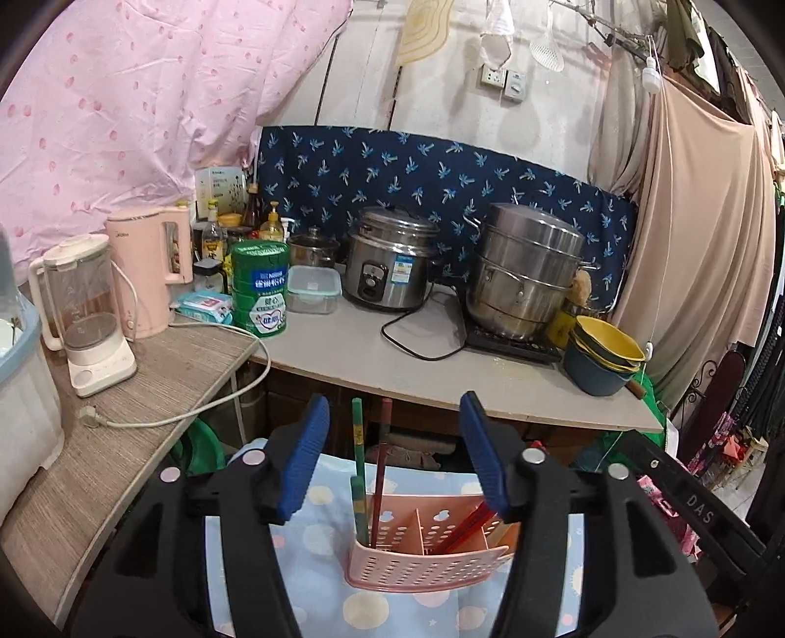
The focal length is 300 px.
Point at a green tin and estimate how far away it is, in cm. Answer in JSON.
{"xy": [259, 290], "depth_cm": 55.1}
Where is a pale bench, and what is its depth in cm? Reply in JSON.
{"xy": [392, 358], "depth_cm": 64.4}
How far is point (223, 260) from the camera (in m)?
0.754
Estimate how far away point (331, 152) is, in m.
0.914
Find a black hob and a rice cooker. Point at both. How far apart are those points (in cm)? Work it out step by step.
Black hob: at (510, 343), depth: about 72.4 cm
Rice cooker: at (389, 259), depth: about 75.2 cm
Difference in the image plane: about 37.2 cm
Depth difference = 75.2 - 72.4 = 2.8 cm
Total distance = sqrt(difference in the image plane^2 + depth difference^2) = sqrt(37.2^2 + 2.8^2) = 37.3 cm
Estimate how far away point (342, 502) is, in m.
0.357
